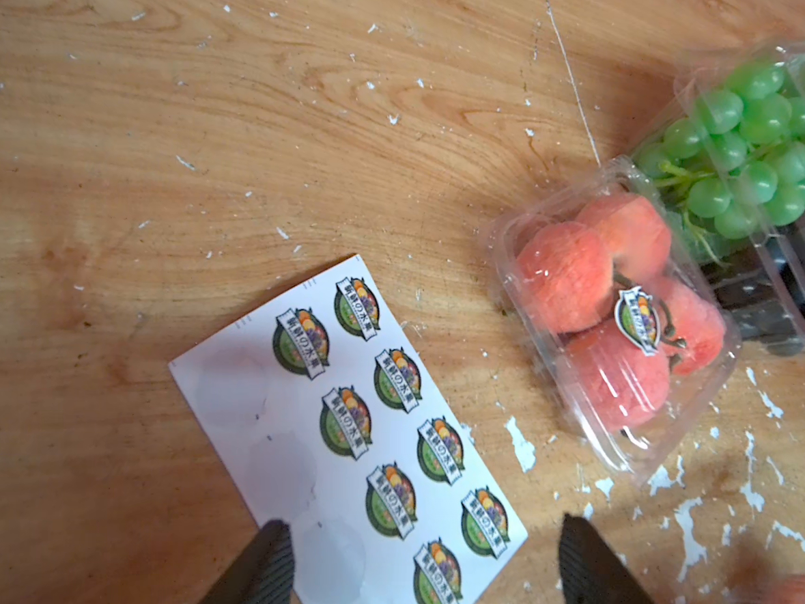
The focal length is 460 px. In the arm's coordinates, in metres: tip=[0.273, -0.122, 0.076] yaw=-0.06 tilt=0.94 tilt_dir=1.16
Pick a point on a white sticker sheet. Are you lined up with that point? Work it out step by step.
White sticker sheet: at (328, 421)
Where the gripper would land if it went straight down: (339, 522)
Gap right in the picture ~ -0.006 m
Gap up in the picture ~ 0.029 m
Picture right, in the arm's axes = (cos(yaw), sin(yaw)) = (cos(-0.06), sin(-0.06)) = (0.998, -0.060)
Picture up, in the arm's axes = (-sin(yaw), cos(yaw)) = (0.060, 0.998)
Move = gap right * picture right + gap up * picture up = -0.006 * (0.998, -0.060) + 0.029 * (0.060, 0.998) = (-0.004, 0.029) m
Target = tip + move = (0.273, -0.122) + (-0.004, 0.029) = (0.269, -0.093) m
Distance to move = sqrt((-0.004)**2 + 0.029**2) = 0.029 m
Lined up (within 0.02 m)? 0.029 >= 0.02, so no
